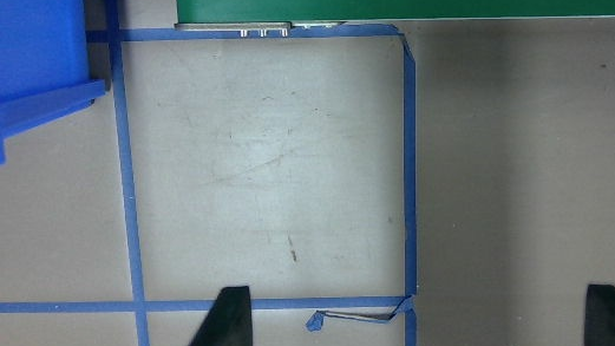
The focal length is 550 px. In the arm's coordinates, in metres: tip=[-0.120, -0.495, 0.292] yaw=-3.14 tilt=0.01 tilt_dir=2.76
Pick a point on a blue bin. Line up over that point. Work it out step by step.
Blue bin: pixel (45, 85)
Spot straight below the gripper: (393, 126)
Error right in the image ≈ -0.247 m
Error up in the image ≈ 0.045 m
Image right, in the arm's axes = (cos(yaw), sin(yaw)) = (cos(-3.14), sin(-3.14)) = (-1.000, -0.002)
Image up, in the arm's axes = (-sin(yaw), cos(yaw)) = (0.002, -1.000)
Move = error right × image right + error up × image up = -0.247 × (-1.000, -0.002) + 0.045 × (0.002, -1.000) = (0.247, -0.045) m
Target = tip + move = (-0.120, -0.495) + (0.247, -0.045) = (0.127, -0.540) m
Length of the move = √(0.247² + (-0.045)²) = 0.251 m
Lined up before the move (within 0.02 m)? 0.251 ≥ 0.02, so no
